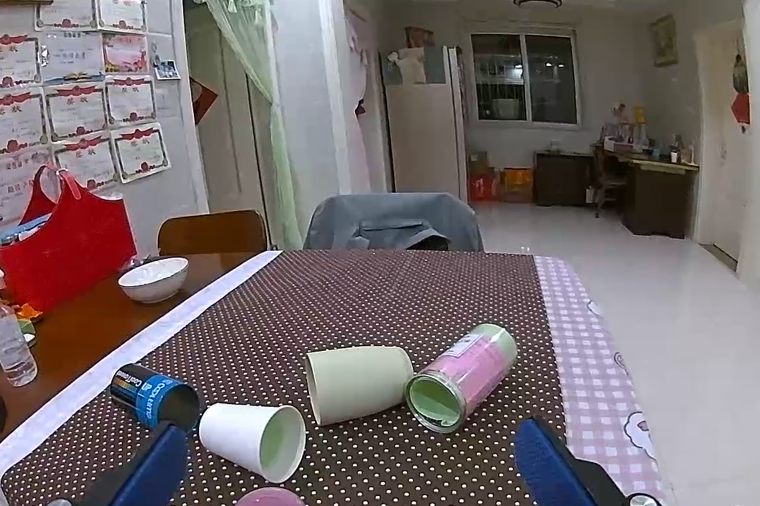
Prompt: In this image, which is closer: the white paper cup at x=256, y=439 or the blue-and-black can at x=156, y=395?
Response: the white paper cup

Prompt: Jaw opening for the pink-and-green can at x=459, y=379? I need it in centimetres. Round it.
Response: 6 centimetres

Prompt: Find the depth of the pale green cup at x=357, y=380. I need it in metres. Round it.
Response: 0.40 metres

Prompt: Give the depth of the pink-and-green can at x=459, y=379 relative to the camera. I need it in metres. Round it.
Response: 0.38 metres

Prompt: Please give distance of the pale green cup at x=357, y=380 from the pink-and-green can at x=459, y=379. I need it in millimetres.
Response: 100 millimetres

